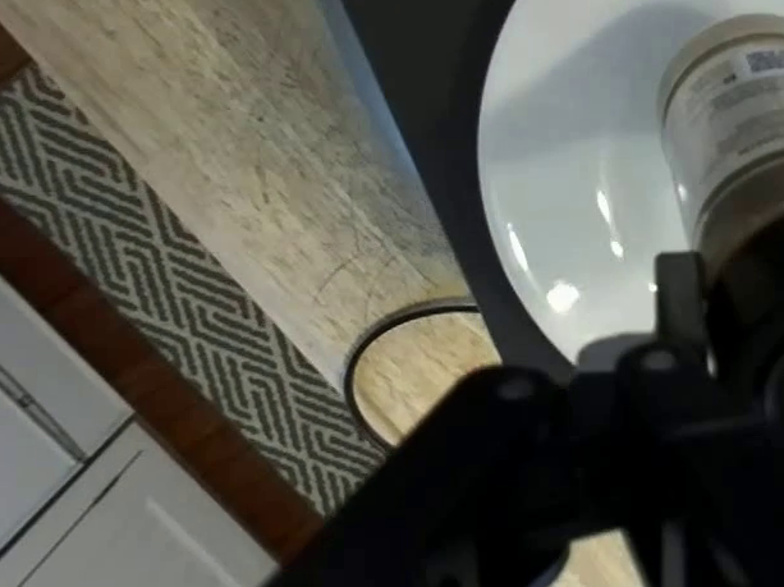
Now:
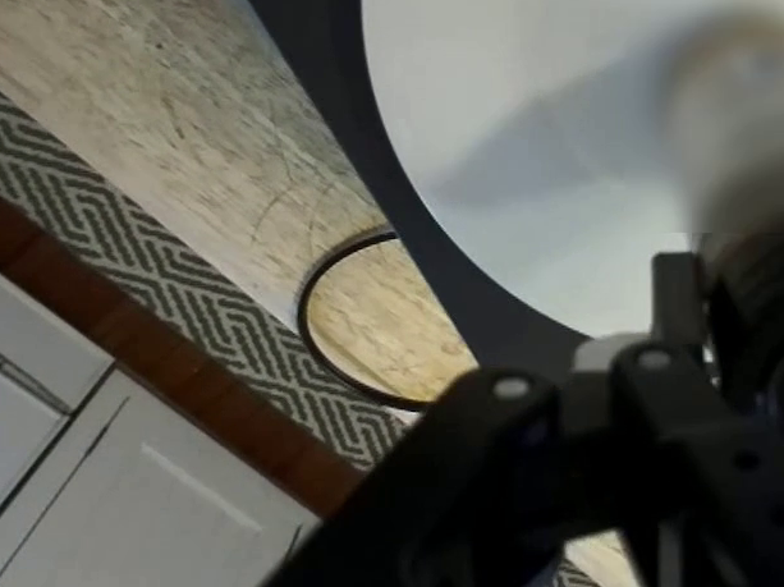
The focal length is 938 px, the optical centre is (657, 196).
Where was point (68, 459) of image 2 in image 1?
[76, 506]
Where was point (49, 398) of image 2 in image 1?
[67, 442]
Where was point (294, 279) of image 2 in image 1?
[347, 342]
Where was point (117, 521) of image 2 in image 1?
[112, 575]
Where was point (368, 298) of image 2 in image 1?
[413, 367]
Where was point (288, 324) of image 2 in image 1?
[334, 384]
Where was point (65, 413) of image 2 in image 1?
[80, 460]
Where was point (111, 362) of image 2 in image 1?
[131, 414]
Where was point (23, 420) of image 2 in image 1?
[39, 461]
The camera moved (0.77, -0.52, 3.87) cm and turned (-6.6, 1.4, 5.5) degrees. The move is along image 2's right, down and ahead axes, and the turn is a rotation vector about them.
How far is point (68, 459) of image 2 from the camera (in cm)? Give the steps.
In image 1: (76, 506)
Lens distortion: small
Without the rotation = (76, 506) rotated by (6.6, -1.4, -5.5) degrees = (91, 447)
Shift in x = 91 - 68 = 23 px
Pixels from centre = 91 - 657 = -566 px
Depth = (focal length * move right - pixels from centre * move ahead) / shift = (938 * 0.77 - (-566) * 3.87) / 23 = (722.26 - (-2190.42)) / 23 = 2912.68 / 23 = 126.6 cm
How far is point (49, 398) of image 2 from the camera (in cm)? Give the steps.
In image 1: (67, 442)
Lens distortion: small
Without the rotation = (67, 442) rotated by (6.6, -1.4, -5.5) degrees = (72, 388)
Shift in x = 72 - 49 = 23 px
Pixels from centre = 72 - 657 = -585 px
Depth = (focal length * move right - pixels from centre * move ahead) / shift = (938 * 0.77 - (-585) * 3.87) / 23 = (722.26 - (-2263.95)) / 23 = 2986.21 / 23 = 129.8 cm
